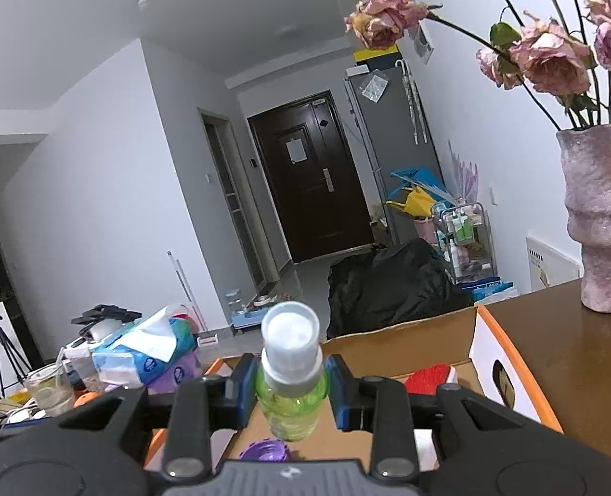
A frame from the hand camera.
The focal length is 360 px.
distance from camera to pixel (532, 412) ... 0.2 metres
pixel (267, 117) behind pixel (497, 185) (depth) ... 3.1 metres
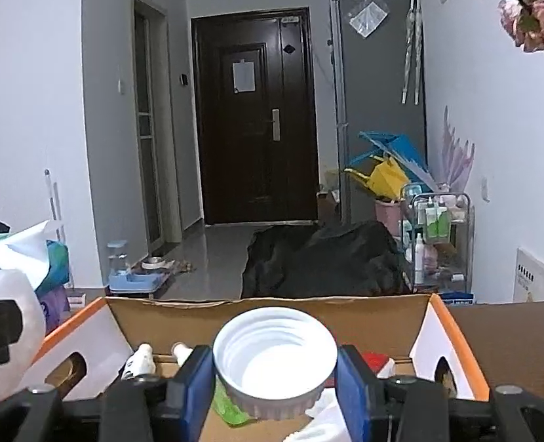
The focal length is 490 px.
distance from camera to pixel (185, 24) ... 4.5 metres
pixel (404, 121) behind pixel (440, 84) (depth) ... 0.5 metres
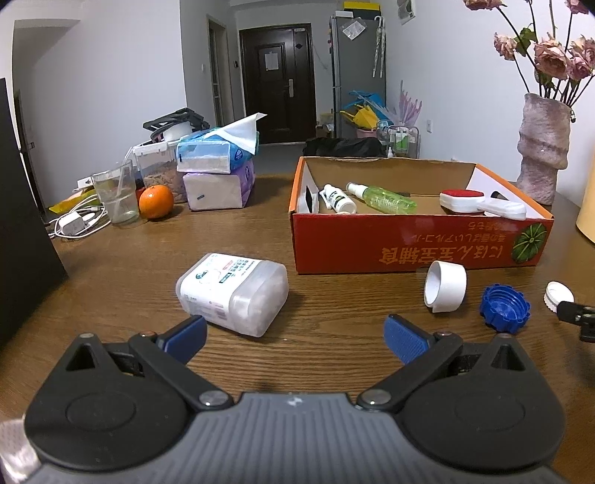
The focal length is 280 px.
distance from camera to pixel (201, 105) ... 2.6 metres
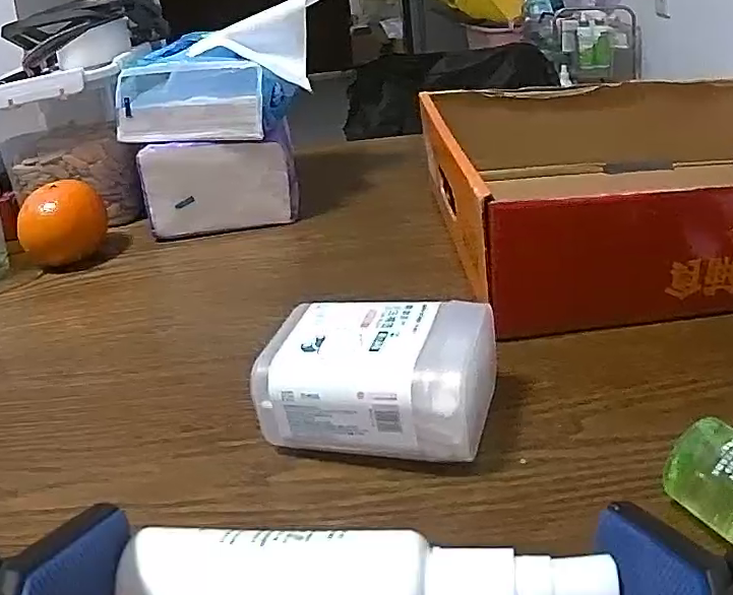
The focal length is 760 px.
distance from camera to pixel (517, 20) ... 2.3 metres
